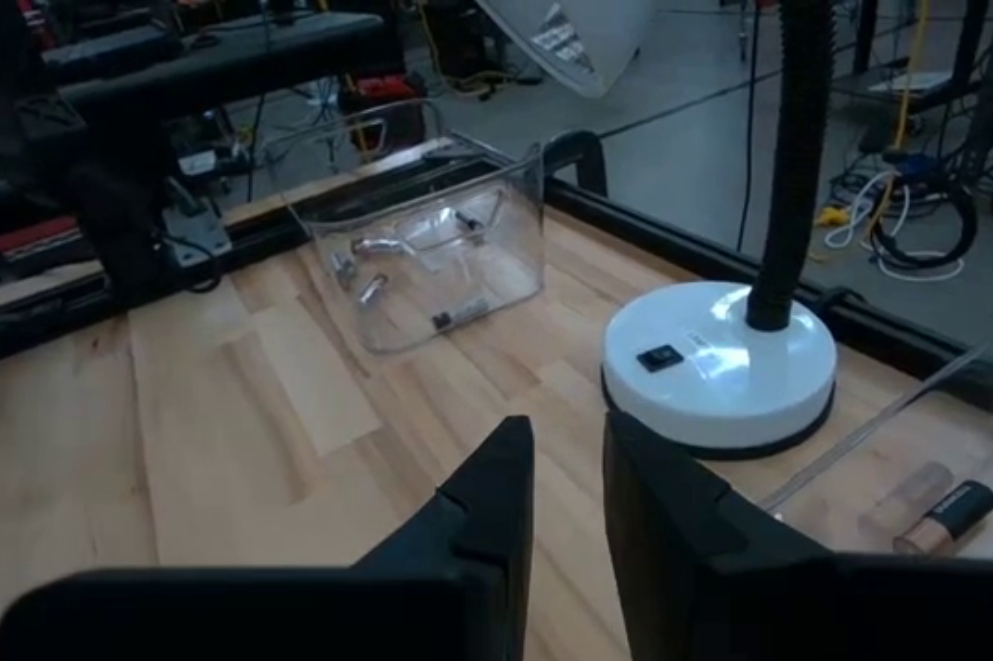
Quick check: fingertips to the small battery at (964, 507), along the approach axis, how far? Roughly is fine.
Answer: 11 cm.
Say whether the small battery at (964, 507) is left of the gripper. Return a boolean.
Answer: False
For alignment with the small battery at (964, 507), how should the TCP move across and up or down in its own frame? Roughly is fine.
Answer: Right 18 cm, then down 10 cm.
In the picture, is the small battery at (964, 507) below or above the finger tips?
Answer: Below.
